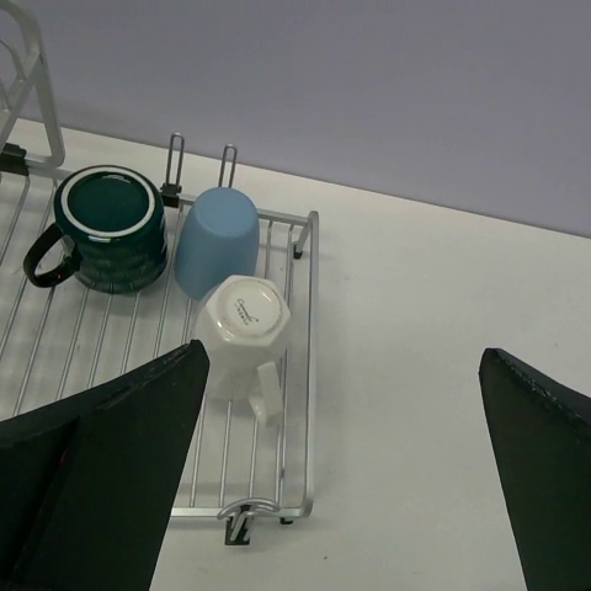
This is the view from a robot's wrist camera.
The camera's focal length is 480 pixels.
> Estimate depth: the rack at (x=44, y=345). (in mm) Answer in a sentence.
The distance between the camera and the rack at (x=44, y=345) comes out to 446 millimetres.
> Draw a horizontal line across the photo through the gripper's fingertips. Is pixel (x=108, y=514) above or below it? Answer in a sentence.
In the photo, pixel (x=108, y=514) is below the gripper's fingertips.
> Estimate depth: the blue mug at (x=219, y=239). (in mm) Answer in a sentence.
The distance between the camera and the blue mug at (x=219, y=239) comes out to 394 millimetres.
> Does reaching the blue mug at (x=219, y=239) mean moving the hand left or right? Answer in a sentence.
With respect to the fingers, the blue mug at (x=219, y=239) is located on the left.
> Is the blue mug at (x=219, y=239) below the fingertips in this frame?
No.
